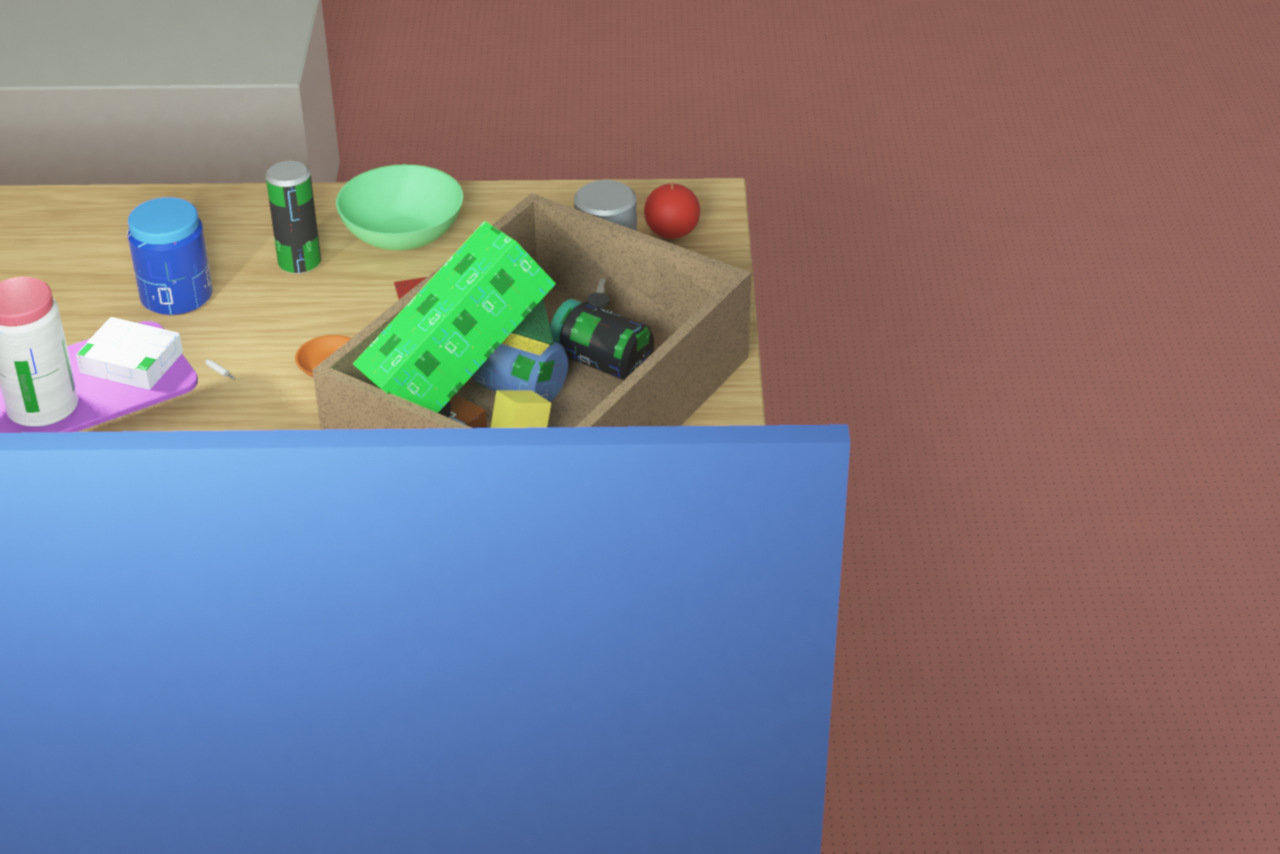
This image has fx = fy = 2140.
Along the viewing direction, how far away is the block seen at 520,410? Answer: 2.27 meters
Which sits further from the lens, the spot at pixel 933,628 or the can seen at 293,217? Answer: The spot at pixel 933,628
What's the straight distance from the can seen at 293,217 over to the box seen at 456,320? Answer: 0.41 meters
